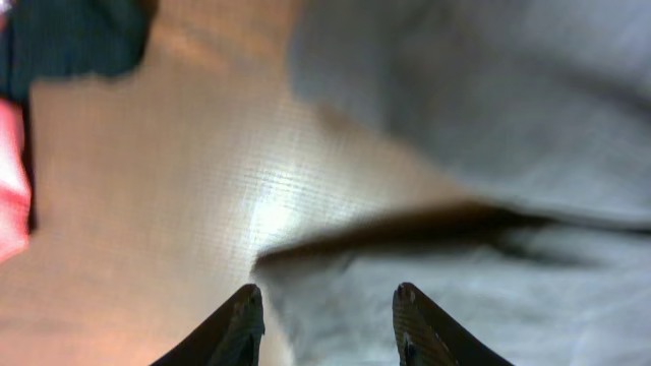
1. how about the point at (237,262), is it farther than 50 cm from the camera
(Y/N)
N.
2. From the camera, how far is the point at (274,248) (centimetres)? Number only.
18.9
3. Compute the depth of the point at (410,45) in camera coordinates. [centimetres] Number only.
15.0
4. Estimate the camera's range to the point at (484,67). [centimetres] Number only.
15.2
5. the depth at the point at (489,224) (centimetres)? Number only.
17.8
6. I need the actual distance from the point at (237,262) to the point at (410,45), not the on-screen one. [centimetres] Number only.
14.9
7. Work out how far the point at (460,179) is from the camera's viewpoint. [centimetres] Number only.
17.0
